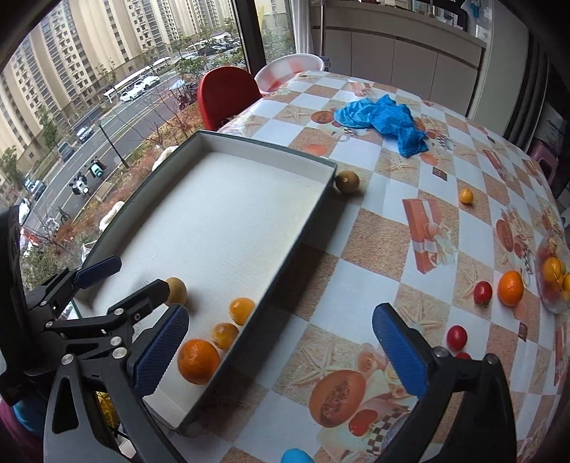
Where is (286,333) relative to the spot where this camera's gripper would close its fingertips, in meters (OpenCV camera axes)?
(0.005, 0.038, 0.041)

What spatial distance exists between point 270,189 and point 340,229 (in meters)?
0.091

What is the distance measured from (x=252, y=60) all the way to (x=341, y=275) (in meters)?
1.332

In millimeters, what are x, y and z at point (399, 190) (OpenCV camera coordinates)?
(144, -64, 230)

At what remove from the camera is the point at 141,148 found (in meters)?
2.188

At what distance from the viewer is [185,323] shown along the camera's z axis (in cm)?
10.4

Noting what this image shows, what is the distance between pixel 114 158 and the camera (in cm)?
211.6

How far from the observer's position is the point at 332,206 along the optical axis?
0.228 metres

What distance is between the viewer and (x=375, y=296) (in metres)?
0.175

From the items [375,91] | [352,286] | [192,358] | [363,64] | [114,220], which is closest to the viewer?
[192,358]

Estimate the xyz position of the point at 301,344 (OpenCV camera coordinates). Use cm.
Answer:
(1.8, 8.2, 16.5)

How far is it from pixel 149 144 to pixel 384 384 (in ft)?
9.852

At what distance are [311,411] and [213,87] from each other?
0.987 m

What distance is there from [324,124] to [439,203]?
21.6cm

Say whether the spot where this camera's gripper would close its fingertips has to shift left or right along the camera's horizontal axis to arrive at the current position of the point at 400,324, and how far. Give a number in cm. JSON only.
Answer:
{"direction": "right", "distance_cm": 5.3}

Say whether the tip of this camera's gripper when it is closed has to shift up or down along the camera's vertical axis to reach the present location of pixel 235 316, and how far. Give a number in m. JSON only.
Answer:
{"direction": "down", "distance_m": 0.021}

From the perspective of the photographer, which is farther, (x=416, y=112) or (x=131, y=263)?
(x=416, y=112)

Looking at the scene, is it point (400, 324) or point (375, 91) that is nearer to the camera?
point (400, 324)

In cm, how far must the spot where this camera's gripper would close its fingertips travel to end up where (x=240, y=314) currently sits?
5.1

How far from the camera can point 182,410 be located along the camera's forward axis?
13.7 centimetres

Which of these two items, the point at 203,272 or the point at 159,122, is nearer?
the point at 203,272

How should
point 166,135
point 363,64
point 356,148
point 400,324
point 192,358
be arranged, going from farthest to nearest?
point 166,135 → point 363,64 → point 356,148 → point 192,358 → point 400,324

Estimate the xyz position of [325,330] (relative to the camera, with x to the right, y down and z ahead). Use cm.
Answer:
(3.8, 7.2, 16.8)

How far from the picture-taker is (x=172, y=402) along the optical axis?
0.463 ft

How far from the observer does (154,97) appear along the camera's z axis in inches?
88.99

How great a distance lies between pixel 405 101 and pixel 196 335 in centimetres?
57.1

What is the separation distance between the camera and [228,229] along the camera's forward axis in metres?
0.223
